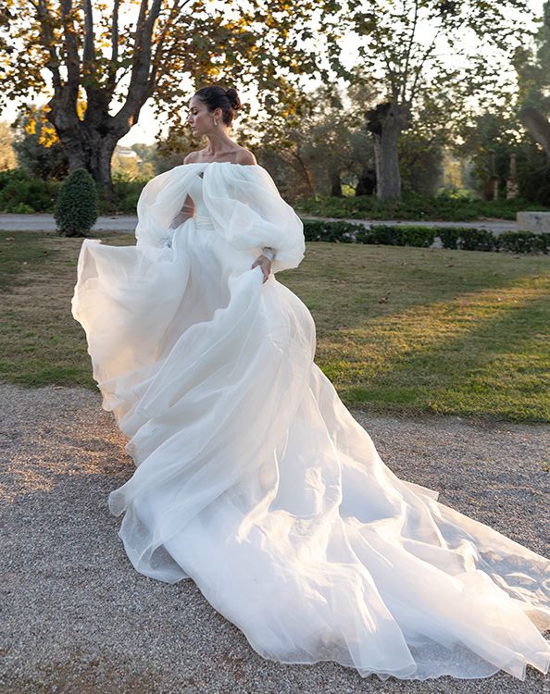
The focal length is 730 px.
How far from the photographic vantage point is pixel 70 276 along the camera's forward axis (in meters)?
11.3

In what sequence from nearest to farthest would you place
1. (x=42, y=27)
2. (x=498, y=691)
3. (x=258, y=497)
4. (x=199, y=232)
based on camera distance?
1. (x=498, y=691)
2. (x=258, y=497)
3. (x=199, y=232)
4. (x=42, y=27)

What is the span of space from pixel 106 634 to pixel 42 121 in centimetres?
2254

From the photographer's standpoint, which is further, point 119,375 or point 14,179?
point 14,179

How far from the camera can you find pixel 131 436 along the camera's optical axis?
4051 millimetres

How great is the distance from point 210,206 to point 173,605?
7.06 ft

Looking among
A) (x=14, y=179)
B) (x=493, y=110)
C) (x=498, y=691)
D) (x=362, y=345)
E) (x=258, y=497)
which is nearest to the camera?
(x=498, y=691)

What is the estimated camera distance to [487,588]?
290 centimetres

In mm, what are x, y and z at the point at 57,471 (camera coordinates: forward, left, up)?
(4348, 1289, -739)

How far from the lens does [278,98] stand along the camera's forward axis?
19.1m

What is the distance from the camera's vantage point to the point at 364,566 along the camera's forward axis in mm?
2979

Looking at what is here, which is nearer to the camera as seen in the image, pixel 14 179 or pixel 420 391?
pixel 420 391

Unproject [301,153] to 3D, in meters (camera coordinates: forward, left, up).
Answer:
(32.19, -1.16, 8.53)

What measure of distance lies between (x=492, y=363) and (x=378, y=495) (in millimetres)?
4187

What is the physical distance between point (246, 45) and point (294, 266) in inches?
586

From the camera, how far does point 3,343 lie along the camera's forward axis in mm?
7762

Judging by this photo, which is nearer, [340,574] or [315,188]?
[340,574]

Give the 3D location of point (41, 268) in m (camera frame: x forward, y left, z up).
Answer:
(11.70, 3.74, 1.25)

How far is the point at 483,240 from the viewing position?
55.4ft

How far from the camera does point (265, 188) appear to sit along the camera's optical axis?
4.08 meters

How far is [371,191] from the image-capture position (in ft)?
99.4

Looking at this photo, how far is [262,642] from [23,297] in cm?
821

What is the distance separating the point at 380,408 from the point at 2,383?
3318mm
